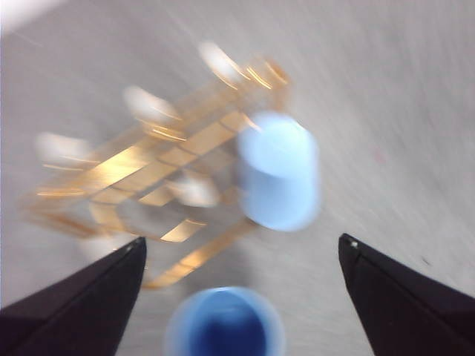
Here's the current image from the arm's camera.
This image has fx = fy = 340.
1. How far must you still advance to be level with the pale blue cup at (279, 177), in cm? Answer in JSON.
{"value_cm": 14.9}
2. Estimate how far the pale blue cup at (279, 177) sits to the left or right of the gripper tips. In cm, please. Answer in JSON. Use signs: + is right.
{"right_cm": 3.0}
